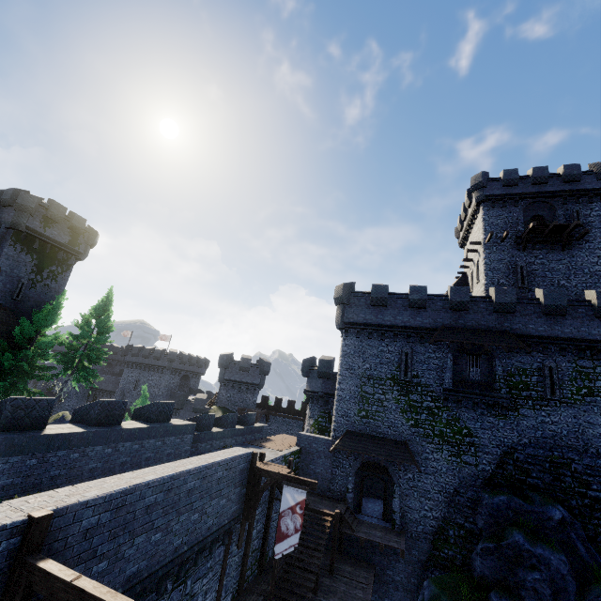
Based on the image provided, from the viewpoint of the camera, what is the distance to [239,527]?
48.6 feet

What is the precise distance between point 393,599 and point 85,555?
21.0 metres

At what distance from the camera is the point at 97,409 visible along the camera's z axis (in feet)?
38.0

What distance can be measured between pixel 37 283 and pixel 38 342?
963 centimetres

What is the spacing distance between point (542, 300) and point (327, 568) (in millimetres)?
23033

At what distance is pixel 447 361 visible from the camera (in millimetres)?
22578

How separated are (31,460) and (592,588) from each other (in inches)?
977

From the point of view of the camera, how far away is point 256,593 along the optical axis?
15422 millimetres

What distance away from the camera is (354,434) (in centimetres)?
2289

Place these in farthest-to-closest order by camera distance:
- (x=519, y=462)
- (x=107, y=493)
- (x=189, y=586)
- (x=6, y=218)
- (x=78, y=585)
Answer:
(x=6, y=218)
(x=519, y=462)
(x=189, y=586)
(x=107, y=493)
(x=78, y=585)

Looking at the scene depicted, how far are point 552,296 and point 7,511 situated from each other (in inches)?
1120

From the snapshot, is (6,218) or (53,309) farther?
(6,218)

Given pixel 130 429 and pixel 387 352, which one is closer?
pixel 130 429

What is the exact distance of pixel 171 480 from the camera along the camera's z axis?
9492 mm

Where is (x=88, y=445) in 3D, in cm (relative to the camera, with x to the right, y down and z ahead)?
(-750, 514, 1065)

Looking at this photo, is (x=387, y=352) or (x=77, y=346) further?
(x=77, y=346)

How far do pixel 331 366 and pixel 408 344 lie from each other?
8.18m

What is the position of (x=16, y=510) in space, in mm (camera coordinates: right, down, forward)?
(-5661, 4182, 5988)

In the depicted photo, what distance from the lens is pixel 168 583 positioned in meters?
10.3

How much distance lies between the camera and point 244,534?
15.3 metres

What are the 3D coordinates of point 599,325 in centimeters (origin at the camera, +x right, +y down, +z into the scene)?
(2023, 168, 2033)

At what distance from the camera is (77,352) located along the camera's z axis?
91.6 feet

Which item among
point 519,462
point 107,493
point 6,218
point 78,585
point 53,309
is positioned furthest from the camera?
point 6,218
